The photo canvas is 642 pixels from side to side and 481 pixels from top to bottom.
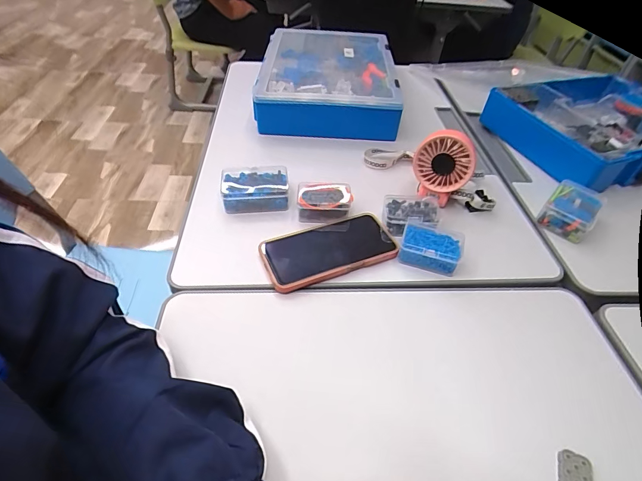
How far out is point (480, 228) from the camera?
0.51 meters

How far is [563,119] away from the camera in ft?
2.36

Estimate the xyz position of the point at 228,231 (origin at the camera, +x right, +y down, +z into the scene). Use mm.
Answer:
(-122, -11, 492)

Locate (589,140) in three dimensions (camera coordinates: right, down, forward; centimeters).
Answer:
(43.2, -16.1, 59.4)

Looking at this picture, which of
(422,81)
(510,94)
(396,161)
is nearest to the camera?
(396,161)

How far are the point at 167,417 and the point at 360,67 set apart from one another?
70.6 centimetres

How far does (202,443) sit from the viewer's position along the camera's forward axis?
9.91 inches

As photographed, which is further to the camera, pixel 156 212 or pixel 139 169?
pixel 139 169

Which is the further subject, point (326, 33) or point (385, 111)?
point (326, 33)

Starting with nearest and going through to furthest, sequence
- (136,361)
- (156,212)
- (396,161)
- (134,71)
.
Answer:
1. (136,361)
2. (396,161)
3. (156,212)
4. (134,71)

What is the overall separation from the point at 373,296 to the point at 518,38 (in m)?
1.86

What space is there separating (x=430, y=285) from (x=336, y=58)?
0.55 metres

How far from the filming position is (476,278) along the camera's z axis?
452 mm

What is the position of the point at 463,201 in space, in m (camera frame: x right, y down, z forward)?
(0.209, -0.057, 0.543)

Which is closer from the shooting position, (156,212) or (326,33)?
(326,33)

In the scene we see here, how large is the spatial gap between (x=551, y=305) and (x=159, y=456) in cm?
43.6

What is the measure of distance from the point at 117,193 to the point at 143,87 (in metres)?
0.88

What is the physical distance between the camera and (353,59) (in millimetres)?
762

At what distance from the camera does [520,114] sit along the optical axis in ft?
2.18

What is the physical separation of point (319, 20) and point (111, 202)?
3.401 ft

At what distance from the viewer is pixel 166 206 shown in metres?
1.42

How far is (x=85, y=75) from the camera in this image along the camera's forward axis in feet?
7.15

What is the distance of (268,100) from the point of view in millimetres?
623
